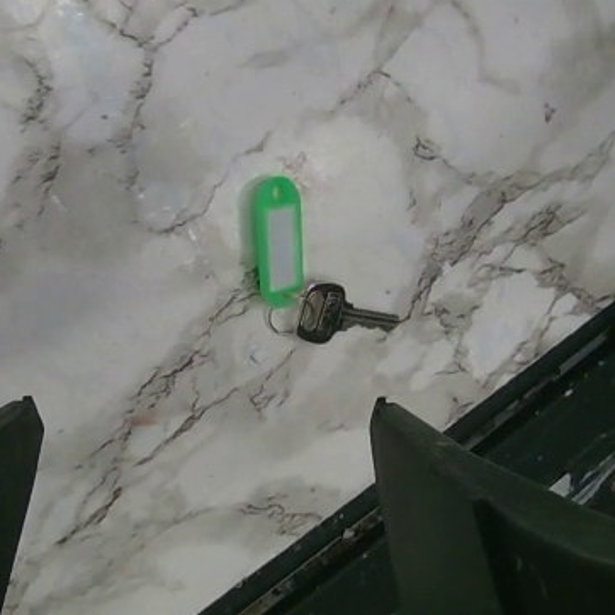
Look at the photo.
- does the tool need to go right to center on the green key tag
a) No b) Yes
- b
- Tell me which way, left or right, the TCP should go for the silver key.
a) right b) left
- a
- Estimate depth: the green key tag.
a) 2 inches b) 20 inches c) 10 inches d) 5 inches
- c
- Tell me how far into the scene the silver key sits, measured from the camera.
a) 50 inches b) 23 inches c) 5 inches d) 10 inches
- d
